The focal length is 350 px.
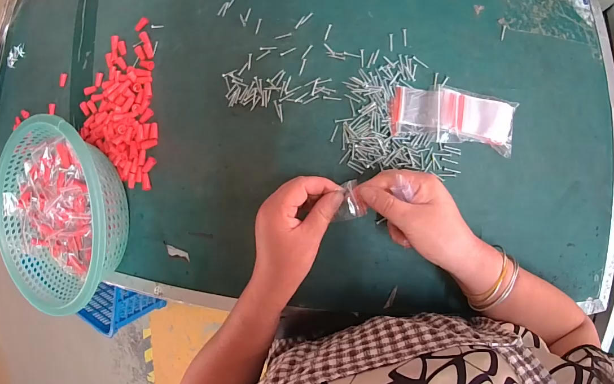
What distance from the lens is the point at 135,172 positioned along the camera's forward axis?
0.425m

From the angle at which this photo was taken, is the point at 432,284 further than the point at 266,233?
Yes

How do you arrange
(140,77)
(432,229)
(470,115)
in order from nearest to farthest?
(432,229) < (470,115) < (140,77)

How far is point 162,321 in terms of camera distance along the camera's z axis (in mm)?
1334

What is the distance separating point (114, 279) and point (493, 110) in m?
0.531

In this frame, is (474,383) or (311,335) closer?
(474,383)

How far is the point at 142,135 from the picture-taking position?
1.367 ft

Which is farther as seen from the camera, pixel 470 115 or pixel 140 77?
pixel 140 77

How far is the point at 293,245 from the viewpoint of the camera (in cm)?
30.3

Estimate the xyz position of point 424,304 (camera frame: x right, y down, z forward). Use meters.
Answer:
(0.134, 0.129, 0.364)

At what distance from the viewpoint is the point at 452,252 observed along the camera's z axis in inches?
11.07

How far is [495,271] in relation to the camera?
281 mm

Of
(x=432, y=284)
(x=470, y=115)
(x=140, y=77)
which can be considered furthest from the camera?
(x=140, y=77)

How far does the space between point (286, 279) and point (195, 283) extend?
17.5 cm

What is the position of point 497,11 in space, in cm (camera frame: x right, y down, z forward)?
(23.5, -20.8, 33.0)

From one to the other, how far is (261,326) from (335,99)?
24.9cm

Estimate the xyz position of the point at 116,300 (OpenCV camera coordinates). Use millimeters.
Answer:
(-610, 373, 978)

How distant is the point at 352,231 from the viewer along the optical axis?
1.235 ft

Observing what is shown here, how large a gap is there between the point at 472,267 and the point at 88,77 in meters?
0.571

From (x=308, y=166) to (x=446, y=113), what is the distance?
0.531 ft

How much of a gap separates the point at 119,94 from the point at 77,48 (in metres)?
0.165

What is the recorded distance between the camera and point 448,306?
0.358 metres

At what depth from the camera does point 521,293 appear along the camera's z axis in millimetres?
285
